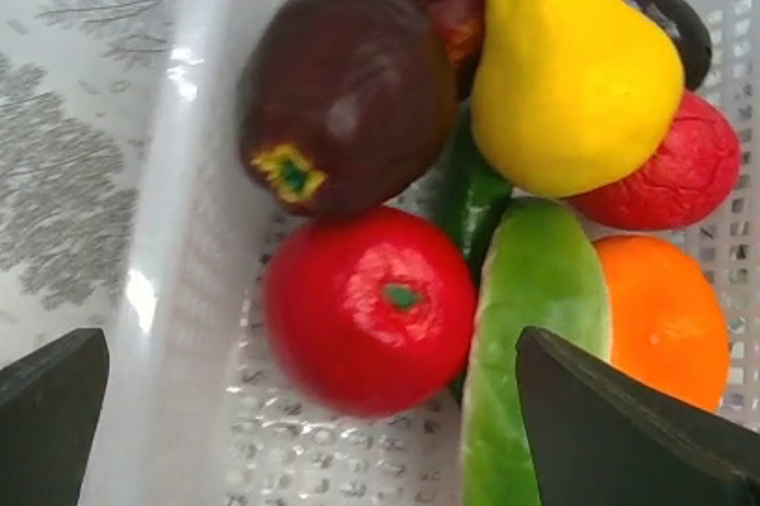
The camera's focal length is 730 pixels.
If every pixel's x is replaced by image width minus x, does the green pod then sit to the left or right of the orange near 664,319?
Right.
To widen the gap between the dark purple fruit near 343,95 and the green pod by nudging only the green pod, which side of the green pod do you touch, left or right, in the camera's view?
Left.
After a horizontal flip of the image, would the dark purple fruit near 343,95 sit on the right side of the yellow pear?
Yes.
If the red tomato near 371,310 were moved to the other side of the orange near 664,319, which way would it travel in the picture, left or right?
Right.
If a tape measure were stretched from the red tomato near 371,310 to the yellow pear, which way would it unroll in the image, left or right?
Right.
